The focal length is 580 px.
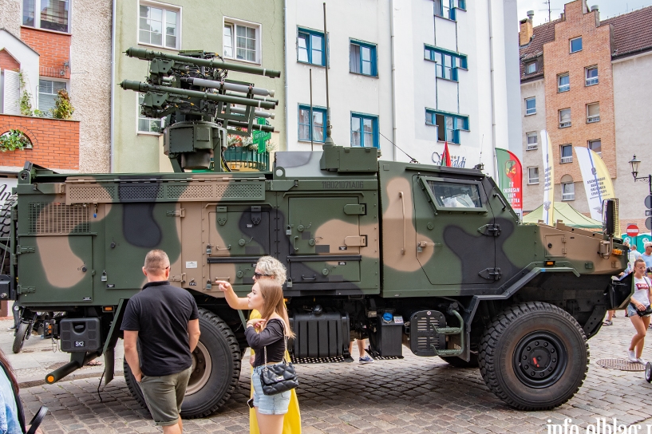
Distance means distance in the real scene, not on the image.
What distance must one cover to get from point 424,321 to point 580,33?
3376 cm

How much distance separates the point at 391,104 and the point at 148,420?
1576 centimetres

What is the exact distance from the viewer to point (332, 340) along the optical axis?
6165 millimetres

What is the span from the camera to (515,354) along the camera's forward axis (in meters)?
6.25

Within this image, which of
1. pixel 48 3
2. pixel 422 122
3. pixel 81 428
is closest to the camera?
pixel 81 428

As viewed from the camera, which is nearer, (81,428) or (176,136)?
(81,428)

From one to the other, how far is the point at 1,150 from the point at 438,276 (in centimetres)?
1045

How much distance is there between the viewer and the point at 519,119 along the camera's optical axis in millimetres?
23859

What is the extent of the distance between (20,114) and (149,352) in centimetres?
1104

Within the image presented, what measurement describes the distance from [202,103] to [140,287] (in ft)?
8.64

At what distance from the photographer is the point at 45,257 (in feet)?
19.7

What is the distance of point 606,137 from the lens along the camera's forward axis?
33.0 metres

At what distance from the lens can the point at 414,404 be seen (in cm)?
655

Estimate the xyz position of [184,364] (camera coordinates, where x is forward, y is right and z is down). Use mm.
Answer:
(4338, -1069, 1120)

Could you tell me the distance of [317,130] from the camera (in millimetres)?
18538

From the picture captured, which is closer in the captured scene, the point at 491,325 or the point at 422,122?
the point at 491,325

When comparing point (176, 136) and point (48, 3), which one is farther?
point (48, 3)

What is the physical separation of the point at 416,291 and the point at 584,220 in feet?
50.3

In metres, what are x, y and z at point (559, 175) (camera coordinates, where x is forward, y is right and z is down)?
(35.07, 13.98, -2.51)

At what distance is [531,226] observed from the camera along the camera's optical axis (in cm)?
660

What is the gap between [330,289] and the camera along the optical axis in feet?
20.6

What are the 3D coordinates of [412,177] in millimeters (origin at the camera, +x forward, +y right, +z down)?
(6584, 976, -447)

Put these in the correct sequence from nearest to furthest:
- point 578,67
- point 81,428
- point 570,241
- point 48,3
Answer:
point 81,428
point 570,241
point 48,3
point 578,67
